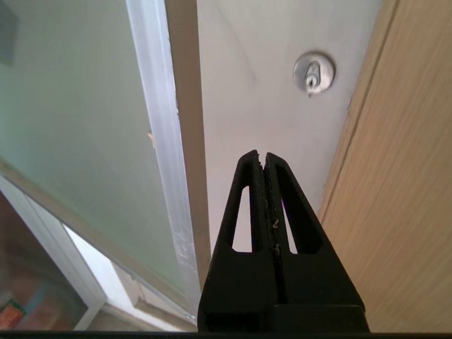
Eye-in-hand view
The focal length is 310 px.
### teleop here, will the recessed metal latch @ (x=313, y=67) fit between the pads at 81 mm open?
Yes

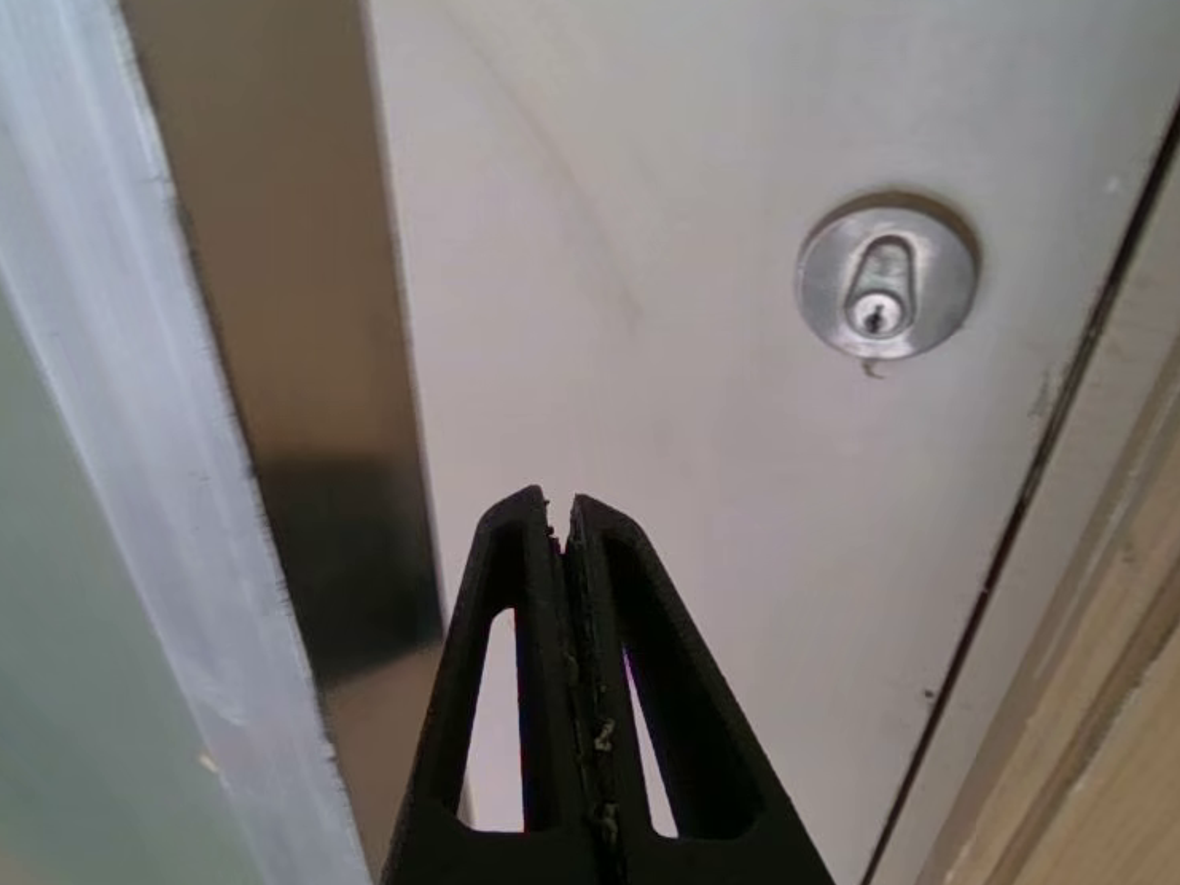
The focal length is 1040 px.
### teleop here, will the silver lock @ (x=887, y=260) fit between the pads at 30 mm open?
No

